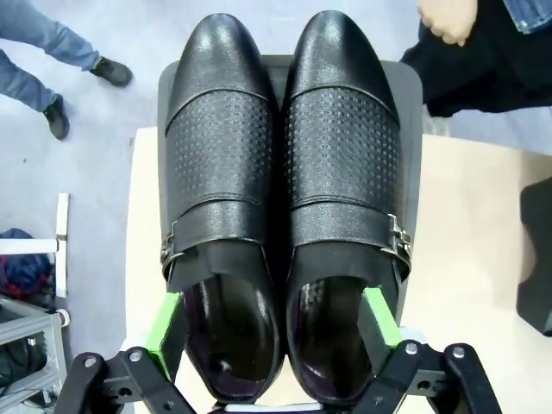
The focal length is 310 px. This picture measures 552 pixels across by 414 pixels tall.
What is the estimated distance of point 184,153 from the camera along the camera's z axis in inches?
6.63

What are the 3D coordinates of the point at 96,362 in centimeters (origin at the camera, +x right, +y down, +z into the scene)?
(-6.2, 5.2, 8.7)

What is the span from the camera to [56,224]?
4.553ft

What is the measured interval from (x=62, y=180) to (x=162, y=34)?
0.961 meters

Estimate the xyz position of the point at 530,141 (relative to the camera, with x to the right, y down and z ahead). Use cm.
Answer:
(115.4, -32.0, 105.5)

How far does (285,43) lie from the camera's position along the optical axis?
1.278 meters

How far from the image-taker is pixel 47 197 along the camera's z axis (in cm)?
141.9

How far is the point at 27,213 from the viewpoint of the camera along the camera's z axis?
1425 millimetres

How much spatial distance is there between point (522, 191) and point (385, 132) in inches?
12.07

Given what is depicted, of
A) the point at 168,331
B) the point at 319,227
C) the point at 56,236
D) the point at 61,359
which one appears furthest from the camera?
the point at 56,236

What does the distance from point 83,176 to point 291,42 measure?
1223mm

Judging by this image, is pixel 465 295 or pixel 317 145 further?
pixel 465 295

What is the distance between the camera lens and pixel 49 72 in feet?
4.948

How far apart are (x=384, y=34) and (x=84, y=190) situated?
1.662 metres

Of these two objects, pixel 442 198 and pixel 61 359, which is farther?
pixel 61 359

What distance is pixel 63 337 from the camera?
52.67 inches

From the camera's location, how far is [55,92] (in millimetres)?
1382

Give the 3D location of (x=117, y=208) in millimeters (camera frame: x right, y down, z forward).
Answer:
(-754, -16, 1370)

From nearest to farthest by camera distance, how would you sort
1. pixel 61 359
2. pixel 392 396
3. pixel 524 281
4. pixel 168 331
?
pixel 392 396, pixel 168 331, pixel 524 281, pixel 61 359

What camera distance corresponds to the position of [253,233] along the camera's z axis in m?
0.153

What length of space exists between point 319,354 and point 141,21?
1.927 metres

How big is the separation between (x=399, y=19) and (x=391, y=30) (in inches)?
3.72

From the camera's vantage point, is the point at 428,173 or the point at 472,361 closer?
the point at 472,361
